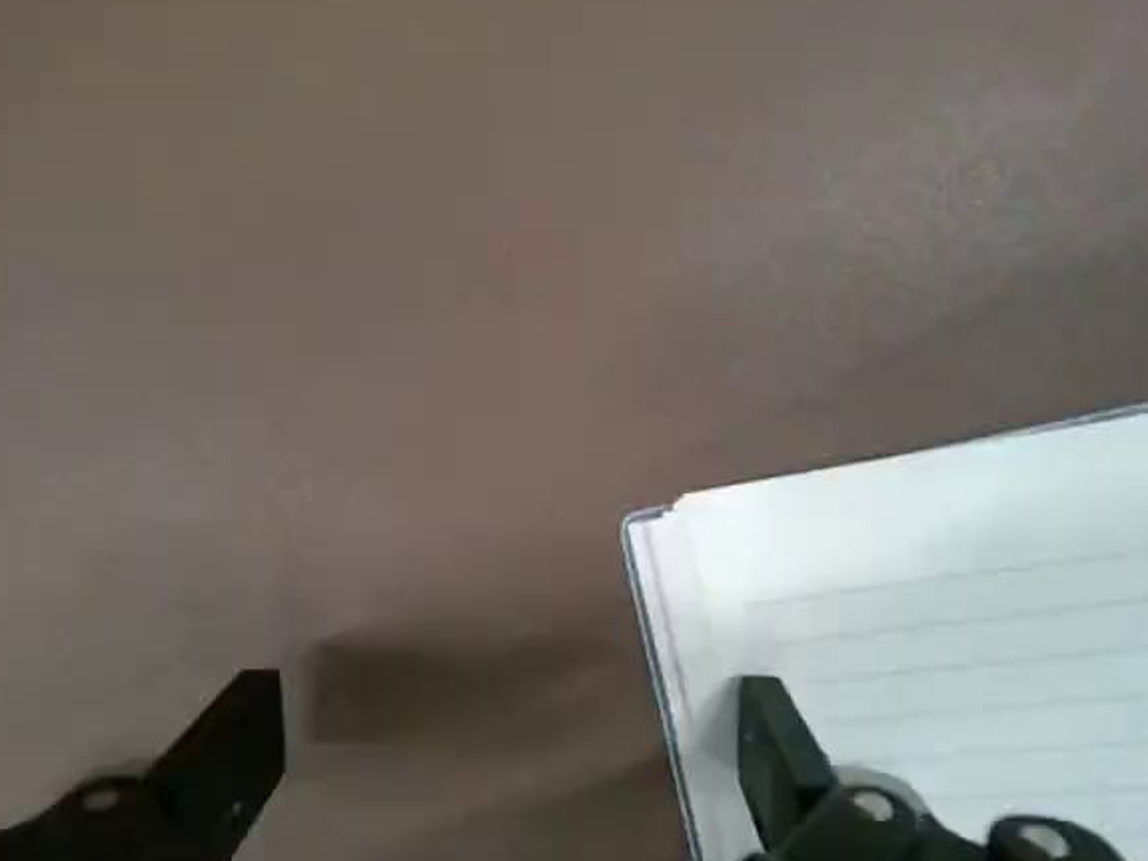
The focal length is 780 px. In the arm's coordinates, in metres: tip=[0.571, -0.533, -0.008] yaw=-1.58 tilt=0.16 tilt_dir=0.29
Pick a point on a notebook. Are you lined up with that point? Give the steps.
Notebook: pixel (965, 610)
Where the gripper would land: (513, 683)
Error right in the picture ≈ 0.084 m
Error up in the picture ≈ 0.018 m
Picture right, in the arm's axes = (cos(yaw), sin(yaw)) = (cos(-1.58), sin(-1.58)) = (-0.009, -1.000)
Picture up, in the arm's axes = (-sin(yaw), cos(yaw)) = (1.000, -0.009)
Move = error right × picture right + error up × picture up = 0.084 × (-0.009, -1.000) + 0.018 × (1.000, -0.009) = (0.017, -0.084) m
New position = tip + move = (0.571, -0.533) + (0.017, -0.084) = (0.588, -0.617) m
Distance to move = √(0.017² + (-0.084)²) = 0.086 m
Lined up (within 0.02 m)? 0.086 ≥ 0.02, so no
